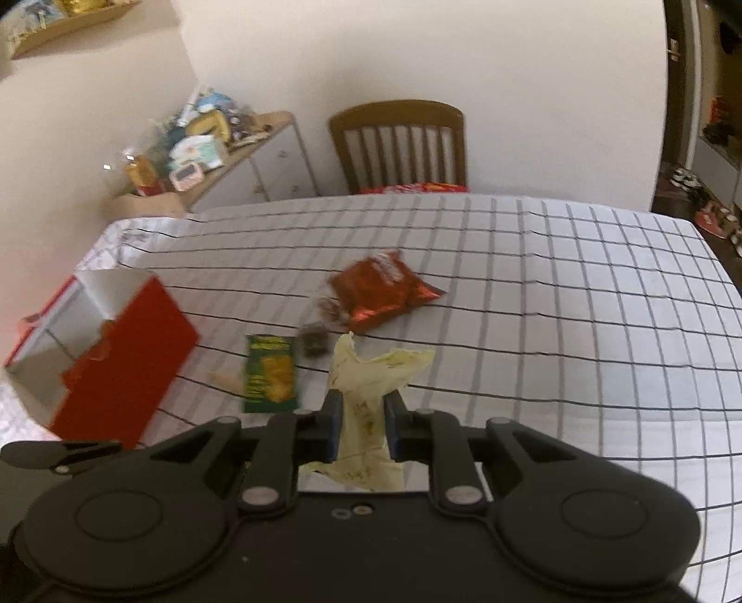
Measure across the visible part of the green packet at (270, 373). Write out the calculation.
Real size ≈ 4.6 cm
Edges: (246, 373), (295, 373)
Apparent size = 295 - 246 = 49 px
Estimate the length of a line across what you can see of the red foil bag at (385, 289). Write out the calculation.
Real size ≈ 6.4 cm
Edges: (371, 257), (398, 315)
Apparent size = √((398 - 371)² + (315 - 257)²) = 64 px
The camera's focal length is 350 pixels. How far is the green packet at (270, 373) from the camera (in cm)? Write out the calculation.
Distance from the camera = focal length · real size / apparent size = 350 · 4.6 / 49 = 32.9 cm
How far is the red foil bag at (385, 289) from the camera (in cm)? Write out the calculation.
Distance from the camera = focal length · real size / apparent size = 350 · 6.4 / 64 = 35.0 cm
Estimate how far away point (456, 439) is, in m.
0.080
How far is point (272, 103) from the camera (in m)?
1.026
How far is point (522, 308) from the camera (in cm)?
32.2
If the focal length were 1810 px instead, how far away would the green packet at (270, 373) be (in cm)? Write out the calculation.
Distance from the camera = focal length · real size / apparent size = 1810 · 4.6 / 49 = 169.9 cm
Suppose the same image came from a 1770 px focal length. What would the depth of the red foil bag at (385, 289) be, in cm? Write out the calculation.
Distance from the camera = focal length · real size / apparent size = 1770 · 6.4 / 64 = 177.0 cm
